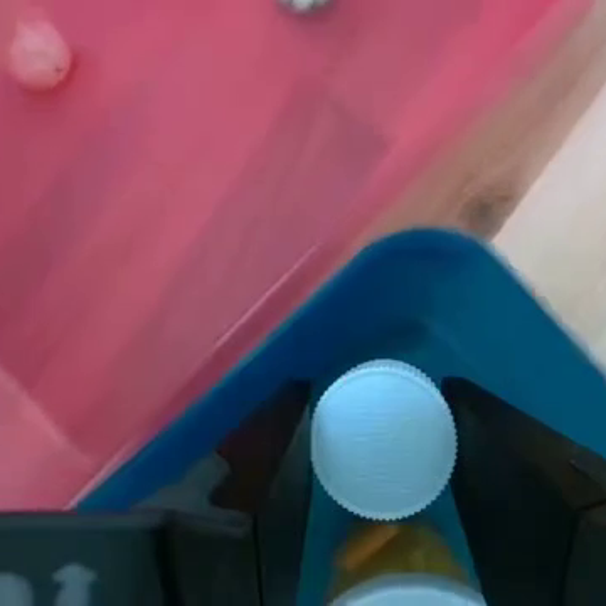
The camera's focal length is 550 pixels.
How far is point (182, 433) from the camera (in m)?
0.10
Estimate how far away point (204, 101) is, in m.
0.18
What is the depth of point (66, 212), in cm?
17.1
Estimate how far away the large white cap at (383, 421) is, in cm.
9.1
